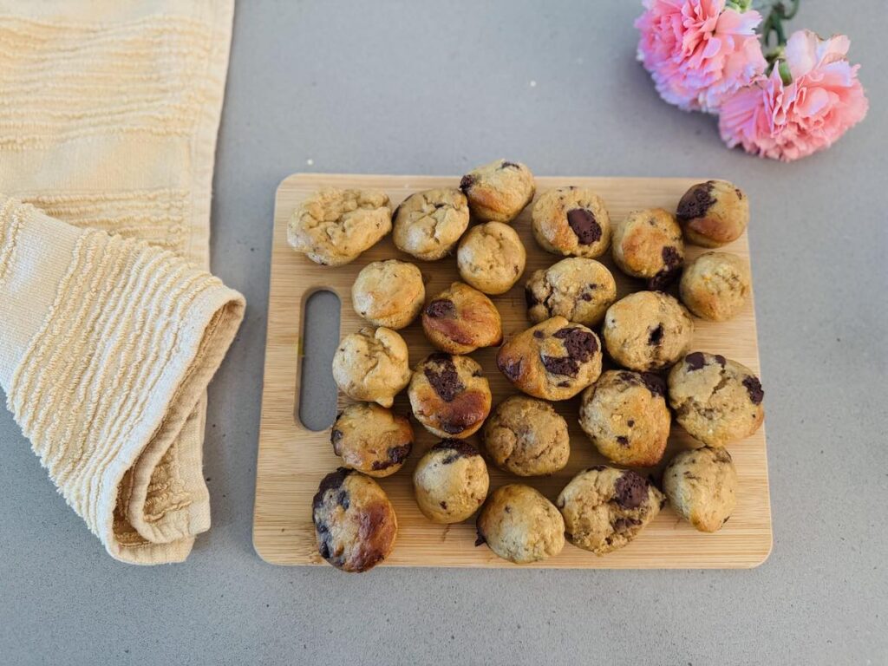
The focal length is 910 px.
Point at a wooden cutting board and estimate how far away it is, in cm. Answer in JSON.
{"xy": [455, 544], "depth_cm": 50.5}
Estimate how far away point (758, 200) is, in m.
0.584
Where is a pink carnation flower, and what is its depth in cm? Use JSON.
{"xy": [797, 101], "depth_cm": 54.3}
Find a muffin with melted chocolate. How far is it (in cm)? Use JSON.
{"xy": [551, 359], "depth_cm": 48.0}
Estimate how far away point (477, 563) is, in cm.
50.4
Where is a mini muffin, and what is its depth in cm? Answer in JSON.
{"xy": [353, 521], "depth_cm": 47.4}
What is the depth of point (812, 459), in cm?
54.0
